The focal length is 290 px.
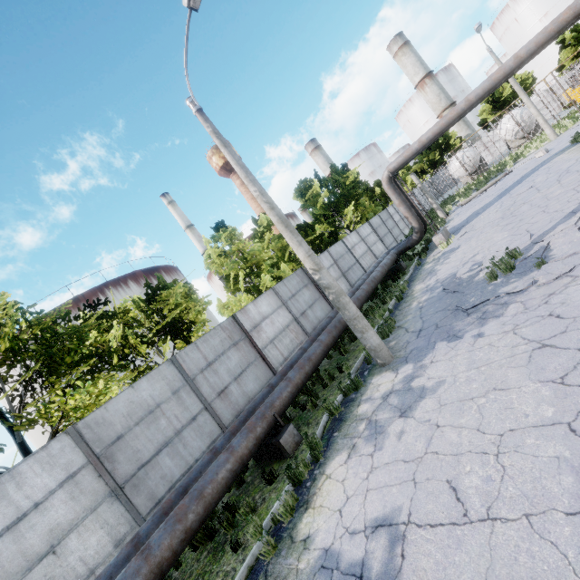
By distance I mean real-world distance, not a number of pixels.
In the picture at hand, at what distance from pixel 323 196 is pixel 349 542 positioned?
854 inches

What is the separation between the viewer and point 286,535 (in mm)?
4805

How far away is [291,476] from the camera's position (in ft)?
19.3

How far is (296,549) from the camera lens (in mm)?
4410

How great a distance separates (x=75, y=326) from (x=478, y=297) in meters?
11.4

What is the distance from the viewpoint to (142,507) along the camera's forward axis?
7062 mm

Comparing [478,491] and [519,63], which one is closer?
[478,491]

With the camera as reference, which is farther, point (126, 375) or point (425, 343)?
point (126, 375)

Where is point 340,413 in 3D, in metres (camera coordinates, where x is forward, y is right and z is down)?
(7.18, 1.24, 3.06)

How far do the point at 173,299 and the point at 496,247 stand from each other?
40.7 feet

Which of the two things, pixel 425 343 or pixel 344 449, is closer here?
pixel 344 449

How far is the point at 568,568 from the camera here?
2398 millimetres

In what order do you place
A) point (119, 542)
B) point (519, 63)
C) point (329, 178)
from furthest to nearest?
point (329, 178) → point (519, 63) → point (119, 542)

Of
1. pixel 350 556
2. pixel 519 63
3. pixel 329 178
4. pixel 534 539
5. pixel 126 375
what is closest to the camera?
pixel 534 539

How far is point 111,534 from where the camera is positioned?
6551 millimetres

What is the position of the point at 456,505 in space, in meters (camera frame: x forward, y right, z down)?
(3.44, 1.97, 2.55)

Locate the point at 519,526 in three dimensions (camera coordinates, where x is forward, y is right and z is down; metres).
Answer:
(2.86, 2.27, 2.33)

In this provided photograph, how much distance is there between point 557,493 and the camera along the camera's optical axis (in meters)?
2.89

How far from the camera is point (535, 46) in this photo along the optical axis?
11656mm

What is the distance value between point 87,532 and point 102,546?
0.47 m

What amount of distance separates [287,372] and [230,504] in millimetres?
3655

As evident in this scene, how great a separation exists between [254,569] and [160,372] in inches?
220

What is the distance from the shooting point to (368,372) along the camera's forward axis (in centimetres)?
815
